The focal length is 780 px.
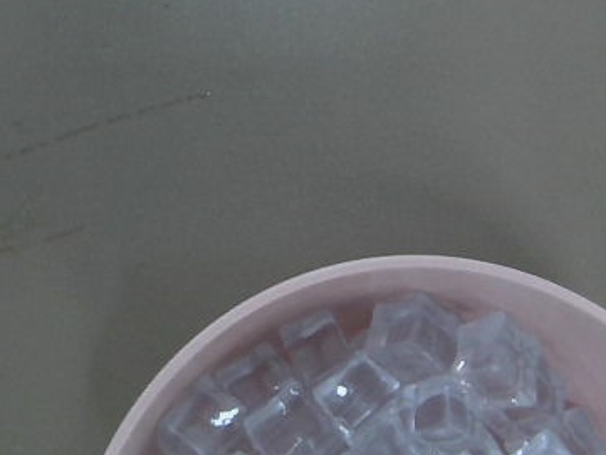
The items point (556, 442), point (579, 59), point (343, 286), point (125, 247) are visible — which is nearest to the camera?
point (343, 286)

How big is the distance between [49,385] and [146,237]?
72 millimetres

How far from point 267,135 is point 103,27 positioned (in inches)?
3.39

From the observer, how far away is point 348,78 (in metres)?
0.334

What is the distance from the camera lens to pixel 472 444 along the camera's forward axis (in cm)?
26.5

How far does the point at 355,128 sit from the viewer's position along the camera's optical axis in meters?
0.333

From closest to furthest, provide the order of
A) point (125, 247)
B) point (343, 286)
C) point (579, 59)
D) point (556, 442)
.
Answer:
point (343, 286) < point (556, 442) < point (125, 247) < point (579, 59)

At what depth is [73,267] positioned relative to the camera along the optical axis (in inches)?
12.55

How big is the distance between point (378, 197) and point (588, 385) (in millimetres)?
109

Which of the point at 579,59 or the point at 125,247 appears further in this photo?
the point at 579,59

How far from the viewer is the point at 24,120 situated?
32.2 cm

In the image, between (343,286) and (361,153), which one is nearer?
(343,286)

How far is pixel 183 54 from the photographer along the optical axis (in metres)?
0.330

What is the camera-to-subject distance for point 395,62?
0.336m

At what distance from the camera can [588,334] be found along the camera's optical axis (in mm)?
246

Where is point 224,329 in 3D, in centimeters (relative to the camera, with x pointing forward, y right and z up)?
(22.6, -2.3, -3.0)

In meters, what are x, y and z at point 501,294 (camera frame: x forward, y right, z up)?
(0.245, 0.060, -0.020)

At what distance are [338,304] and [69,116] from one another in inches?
5.71

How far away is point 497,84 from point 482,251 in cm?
7.2

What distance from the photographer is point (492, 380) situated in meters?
0.267

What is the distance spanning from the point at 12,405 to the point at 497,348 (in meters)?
0.191

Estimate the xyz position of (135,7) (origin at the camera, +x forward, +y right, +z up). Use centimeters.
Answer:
(33.0, -7.3, 9.6)
